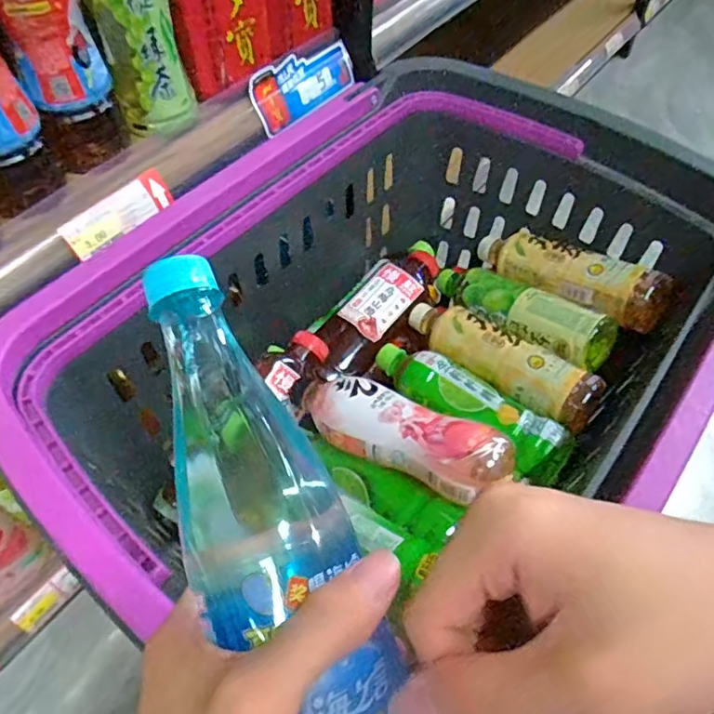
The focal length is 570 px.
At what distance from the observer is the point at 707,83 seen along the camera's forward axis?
143.2 cm

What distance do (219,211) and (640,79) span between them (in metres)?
1.376

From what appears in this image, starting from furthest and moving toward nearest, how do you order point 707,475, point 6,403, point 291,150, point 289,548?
point 707,475, point 291,150, point 6,403, point 289,548

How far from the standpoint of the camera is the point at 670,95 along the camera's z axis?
141.4 cm

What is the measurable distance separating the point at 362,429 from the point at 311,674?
1.008 ft

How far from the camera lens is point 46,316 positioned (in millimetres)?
410

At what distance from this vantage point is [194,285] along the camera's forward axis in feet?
0.798

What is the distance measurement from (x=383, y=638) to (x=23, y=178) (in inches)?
16.51

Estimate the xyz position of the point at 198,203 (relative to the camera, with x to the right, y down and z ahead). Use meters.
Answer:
(-0.138, -0.134, 0.496)

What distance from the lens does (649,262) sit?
22.87 inches

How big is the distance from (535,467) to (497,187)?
1.088 feet

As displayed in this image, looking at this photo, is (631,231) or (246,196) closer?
(246,196)

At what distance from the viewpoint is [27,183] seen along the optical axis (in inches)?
17.12

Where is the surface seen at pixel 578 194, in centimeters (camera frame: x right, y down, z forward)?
(23.5, -17.2, 60.4)

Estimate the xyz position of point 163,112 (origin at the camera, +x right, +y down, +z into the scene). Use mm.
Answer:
(-159, -200, 467)

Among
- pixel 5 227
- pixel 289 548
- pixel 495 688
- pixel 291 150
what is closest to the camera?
pixel 495 688

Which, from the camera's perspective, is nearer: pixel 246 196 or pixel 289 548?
pixel 289 548

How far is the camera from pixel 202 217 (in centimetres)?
49.6

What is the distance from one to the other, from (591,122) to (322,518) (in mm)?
518

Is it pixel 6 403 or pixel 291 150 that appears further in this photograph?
pixel 291 150

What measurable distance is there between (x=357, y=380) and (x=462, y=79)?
34.7 cm

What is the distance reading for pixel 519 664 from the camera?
6.41 inches

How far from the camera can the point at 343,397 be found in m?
0.492
